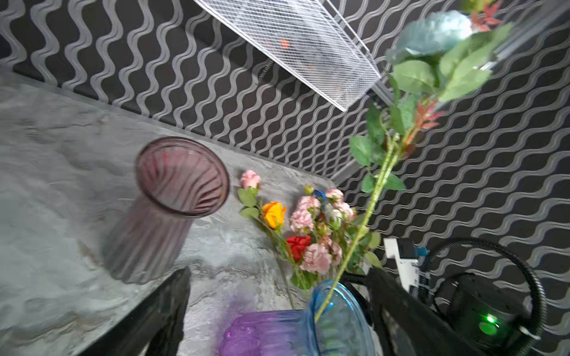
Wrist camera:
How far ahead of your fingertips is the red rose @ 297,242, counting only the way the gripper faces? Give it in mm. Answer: 320 millimetres
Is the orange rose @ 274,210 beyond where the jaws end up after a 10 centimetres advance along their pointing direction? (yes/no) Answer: Yes
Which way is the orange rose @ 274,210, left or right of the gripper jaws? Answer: Left
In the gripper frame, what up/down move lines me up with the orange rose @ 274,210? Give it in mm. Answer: Down 240 millimetres
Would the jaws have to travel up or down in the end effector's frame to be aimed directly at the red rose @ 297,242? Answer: Down
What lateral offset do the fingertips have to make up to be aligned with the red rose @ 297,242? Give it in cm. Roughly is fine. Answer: Right 4 centimetres
